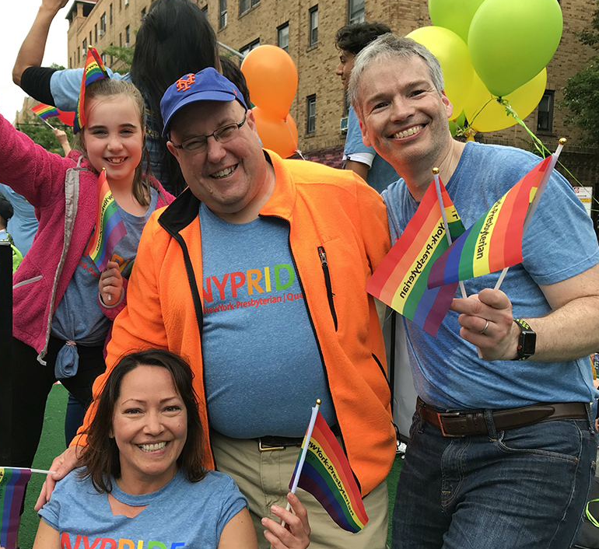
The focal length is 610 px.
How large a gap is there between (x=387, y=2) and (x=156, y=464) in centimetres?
1554

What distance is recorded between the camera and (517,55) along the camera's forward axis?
12.1 ft

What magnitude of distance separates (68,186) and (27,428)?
3.37 ft

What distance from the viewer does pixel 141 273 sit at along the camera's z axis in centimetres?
219

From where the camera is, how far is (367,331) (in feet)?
6.88

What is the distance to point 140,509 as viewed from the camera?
2.07m

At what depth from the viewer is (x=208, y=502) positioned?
2062mm

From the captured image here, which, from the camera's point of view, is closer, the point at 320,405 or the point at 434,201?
the point at 434,201

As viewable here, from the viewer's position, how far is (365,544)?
2.04m

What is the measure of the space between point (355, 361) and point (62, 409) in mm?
4834

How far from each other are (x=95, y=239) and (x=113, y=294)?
0.76ft

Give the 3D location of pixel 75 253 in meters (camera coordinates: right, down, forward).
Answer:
(-0.89, -0.08, 2.41)

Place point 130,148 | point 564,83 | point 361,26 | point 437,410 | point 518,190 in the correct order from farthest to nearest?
point 564,83 > point 361,26 > point 130,148 > point 437,410 > point 518,190

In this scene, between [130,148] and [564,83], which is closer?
[130,148]

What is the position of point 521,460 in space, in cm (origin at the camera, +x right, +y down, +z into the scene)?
(64, 54, 175)

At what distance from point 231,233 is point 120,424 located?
760 mm

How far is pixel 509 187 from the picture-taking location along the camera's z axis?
69.8 inches

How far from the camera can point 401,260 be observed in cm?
167

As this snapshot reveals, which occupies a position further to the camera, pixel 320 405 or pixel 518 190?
pixel 320 405

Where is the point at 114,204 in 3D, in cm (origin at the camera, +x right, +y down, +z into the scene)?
(-71, -27, 233)

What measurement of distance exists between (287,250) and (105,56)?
127 ft

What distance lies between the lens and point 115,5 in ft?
122

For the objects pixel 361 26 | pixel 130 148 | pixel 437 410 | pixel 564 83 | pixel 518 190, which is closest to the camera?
pixel 518 190
